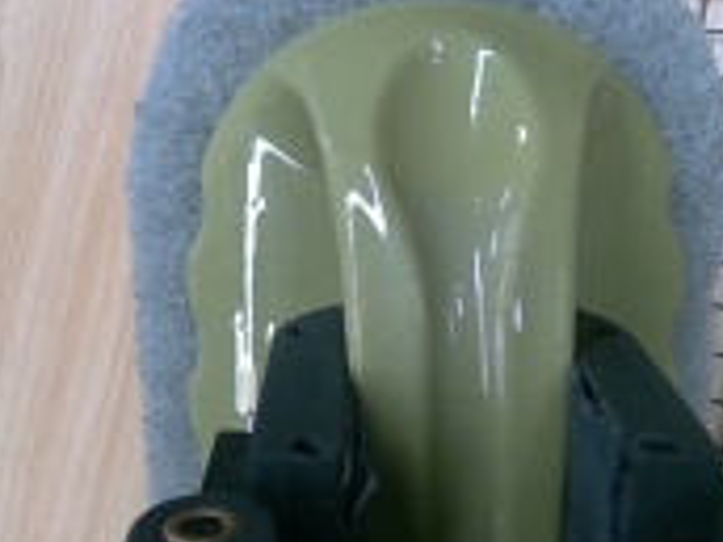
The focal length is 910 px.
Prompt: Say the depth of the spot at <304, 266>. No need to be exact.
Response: The distance between the lens and the spot at <304, 266> is 11 cm.

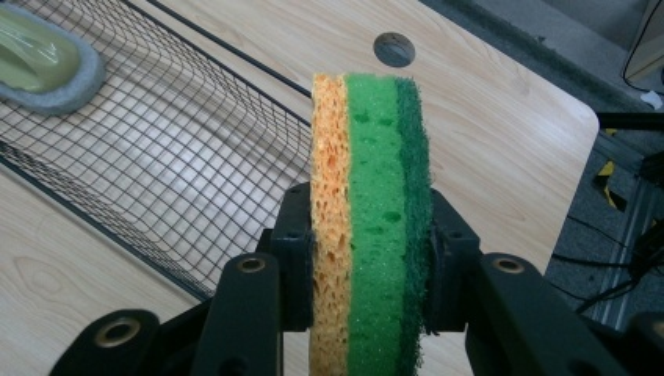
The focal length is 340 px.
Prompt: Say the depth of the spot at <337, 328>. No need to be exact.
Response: The distance between the lens and the spot at <337, 328> is 8 cm.

